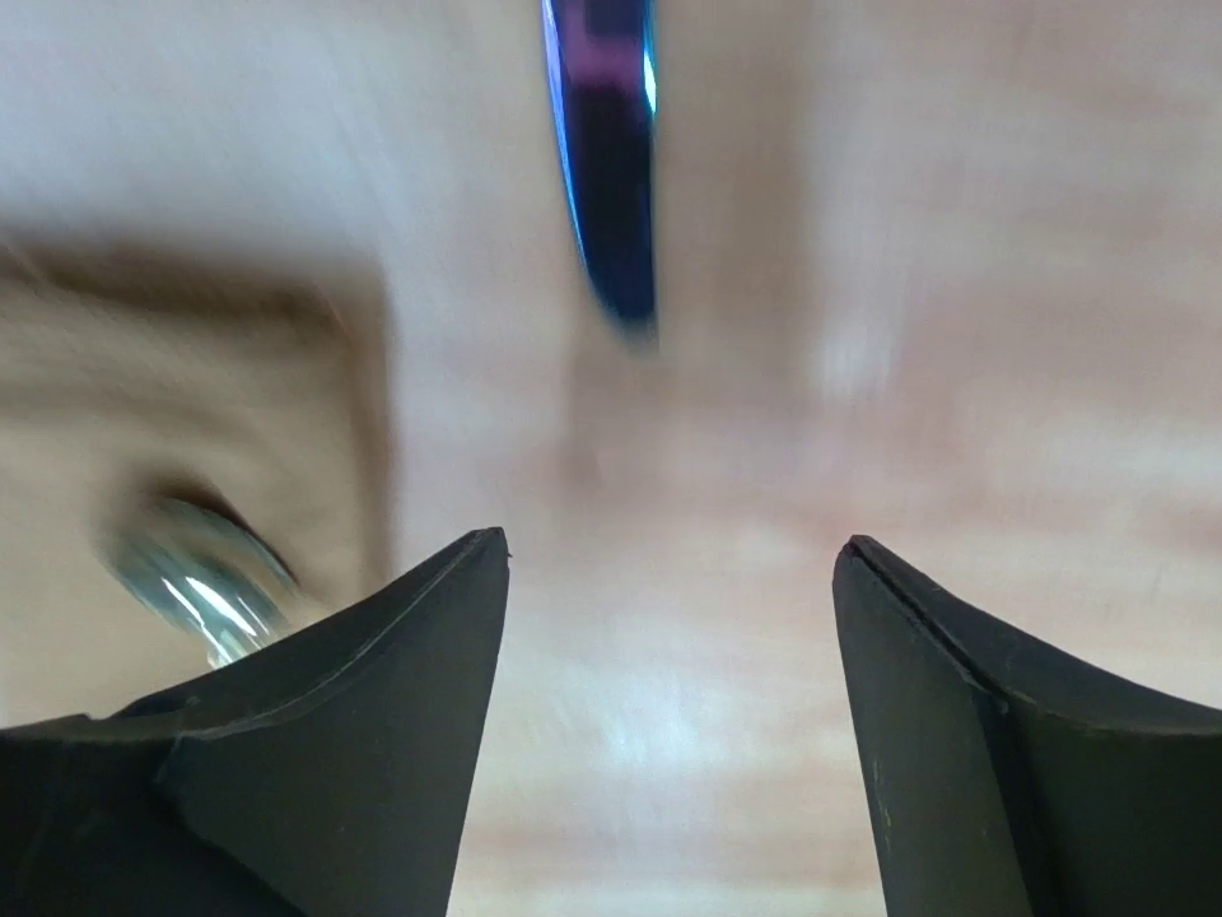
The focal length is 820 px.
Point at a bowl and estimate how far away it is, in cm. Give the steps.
Position in the image: (200, 583)
Opposite edges: (172, 626), (255, 534)
Size in pixels = √((255 − 172)² + (626 − 534)²) = 124 px
Real size ≈ 3.1 cm
Depth = focal length × real size ÷ size in pixels = 820 × 3.1 ÷ 124 = 20.5 cm
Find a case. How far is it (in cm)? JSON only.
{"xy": [134, 420], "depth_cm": 18.3}
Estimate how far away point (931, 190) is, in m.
0.169
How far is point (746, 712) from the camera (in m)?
0.237
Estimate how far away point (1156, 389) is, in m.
0.194
